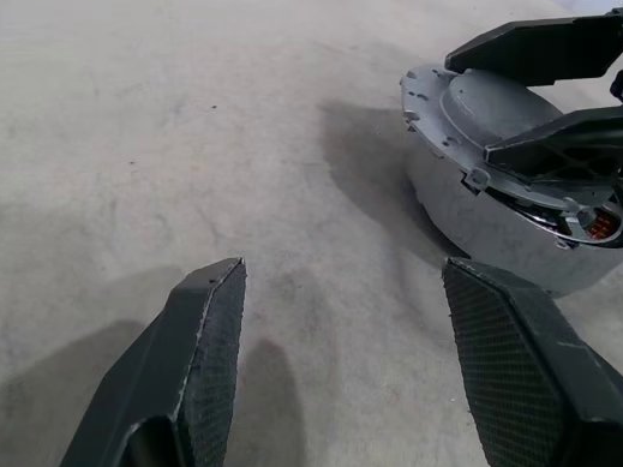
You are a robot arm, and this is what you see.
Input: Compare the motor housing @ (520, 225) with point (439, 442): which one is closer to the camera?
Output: point (439, 442)
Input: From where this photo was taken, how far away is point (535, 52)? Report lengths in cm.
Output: 19.9 cm
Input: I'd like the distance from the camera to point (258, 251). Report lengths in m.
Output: 0.129 m
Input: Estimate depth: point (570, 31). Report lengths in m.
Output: 0.195 m
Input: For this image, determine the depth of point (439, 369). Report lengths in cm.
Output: 11.9 cm
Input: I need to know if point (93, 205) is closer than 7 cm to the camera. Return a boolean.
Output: false
